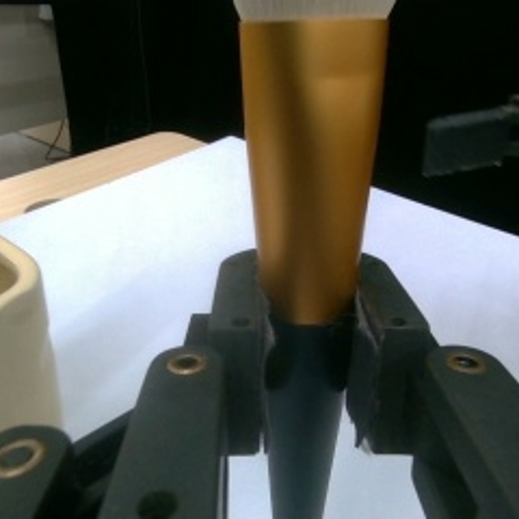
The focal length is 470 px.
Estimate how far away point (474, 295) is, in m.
0.366
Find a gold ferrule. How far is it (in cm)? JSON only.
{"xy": [314, 59], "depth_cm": 5.9}
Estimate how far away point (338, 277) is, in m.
0.073
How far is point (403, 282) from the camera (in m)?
0.368
